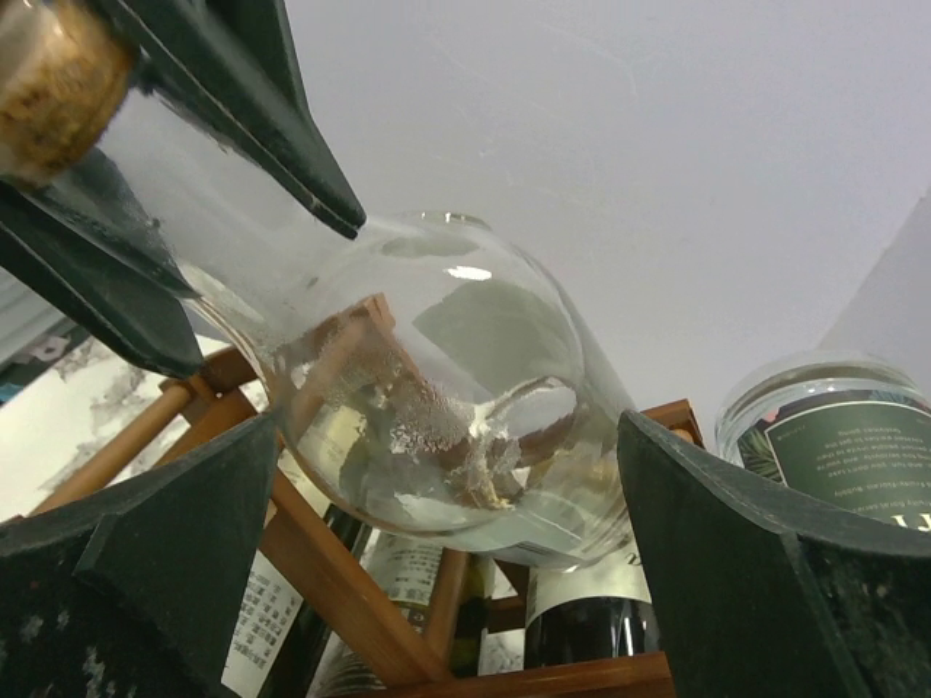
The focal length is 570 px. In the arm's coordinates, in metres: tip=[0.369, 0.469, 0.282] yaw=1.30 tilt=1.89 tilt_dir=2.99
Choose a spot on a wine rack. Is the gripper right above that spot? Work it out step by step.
Wine rack: pixel (409, 660)
Spot straight below the gripper: (378, 596)
Offset right in the image ≈ 0.016 m
Offset up in the image ≈ -0.007 m
Image right, in the arm's axes = (cos(yaw), sin(yaw)) = (cos(1.30), sin(1.30)) = (0.267, 0.964)
Image up, in the arm's axes = (-sin(yaw), cos(yaw)) = (-0.964, 0.267)
Move = offset right × image right + offset up × image up = 0.016 × (0.267, 0.964) + (-0.007) × (-0.964, 0.267) = (0.011, 0.014) m
Target = tip + move = (0.369, 0.469) + (0.011, 0.014) = (0.380, 0.483) m
Length of the move = √(0.011² + 0.014²) = 0.018 m
Lined up (within 0.02 m)? 0.018 < 0.02, so yes
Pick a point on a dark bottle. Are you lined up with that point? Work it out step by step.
Dark bottle: pixel (589, 611)
Spot straight below the gripper: (378, 596)
Offset right in the image ≈ 0.088 m
Offset up in the image ≈ 0.027 m, after correcting for the viewing angle (in raw pixels, the point is below the landing spot)
Image right, in the arm's axes = (cos(yaw), sin(yaw)) = (cos(1.30), sin(1.30)) = (0.267, 0.964)
Image up, in the arm's axes = (-sin(yaw), cos(yaw)) = (-0.964, 0.267)
Move = offset right × image right + offset up × image up = 0.088 × (0.267, 0.964) + 0.027 × (-0.964, 0.267) = (-0.003, 0.092) m
Target = tip + move = (0.369, 0.469) + (-0.003, 0.092) = (0.366, 0.561) m
Length of the move = √((-0.003)² + 0.092²) = 0.092 m
Lined up (within 0.02 m)? 0.092 ≥ 0.02, so no
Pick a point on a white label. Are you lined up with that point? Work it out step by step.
White label: pixel (616, 575)
Spot straight below the gripper: (378, 596)
Offset right in the image ≈ 0.097 m
Offset up in the image ≈ 0.038 m
Image right, in the arm's axes = (cos(yaw), sin(yaw)) = (cos(1.30), sin(1.30)) = (0.267, 0.964)
Image up, in the arm's axes = (-sin(yaw), cos(yaw)) = (-0.964, 0.267)
Move = offset right × image right + offset up × image up = 0.097 × (0.267, 0.964) + 0.038 × (-0.964, 0.267) = (-0.011, 0.104) m
Target = tip + move = (0.369, 0.469) + (-0.011, 0.104) = (0.358, 0.573) m
Length of the move = √((-0.011)² + 0.104²) = 0.105 m
Lined up (within 0.02 m)? 0.105 ≥ 0.02, so no
